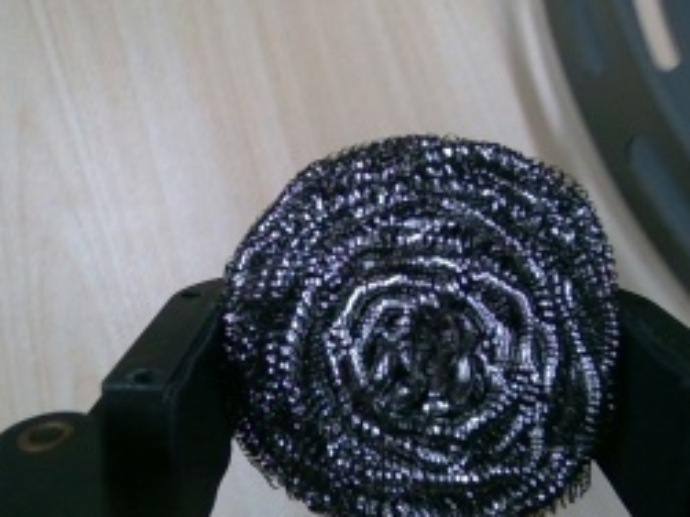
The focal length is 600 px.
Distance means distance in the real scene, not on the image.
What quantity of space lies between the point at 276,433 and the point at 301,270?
0.064 ft

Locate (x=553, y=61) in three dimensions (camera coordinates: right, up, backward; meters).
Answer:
(0.064, 0.060, -0.185)

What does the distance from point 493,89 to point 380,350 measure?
0.141 metres

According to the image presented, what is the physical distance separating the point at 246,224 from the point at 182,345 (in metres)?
0.114

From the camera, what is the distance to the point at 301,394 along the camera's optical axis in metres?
0.068

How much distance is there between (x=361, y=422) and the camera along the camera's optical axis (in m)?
0.066

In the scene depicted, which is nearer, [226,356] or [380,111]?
[226,356]

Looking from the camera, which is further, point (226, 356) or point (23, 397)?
point (23, 397)

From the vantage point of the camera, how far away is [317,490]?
7.0 centimetres

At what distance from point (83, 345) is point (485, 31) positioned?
0.157 metres

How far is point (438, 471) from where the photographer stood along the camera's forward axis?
0.066 m

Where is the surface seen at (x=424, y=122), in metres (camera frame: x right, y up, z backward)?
(0.024, 0.042, -0.185)

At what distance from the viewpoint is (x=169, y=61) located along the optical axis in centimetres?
19.4

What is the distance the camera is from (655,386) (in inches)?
2.72

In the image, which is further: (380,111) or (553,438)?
(380,111)

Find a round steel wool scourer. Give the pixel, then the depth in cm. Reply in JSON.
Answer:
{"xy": [421, 342], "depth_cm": 6.5}

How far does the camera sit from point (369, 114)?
0.186m

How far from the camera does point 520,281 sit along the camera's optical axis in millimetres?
66
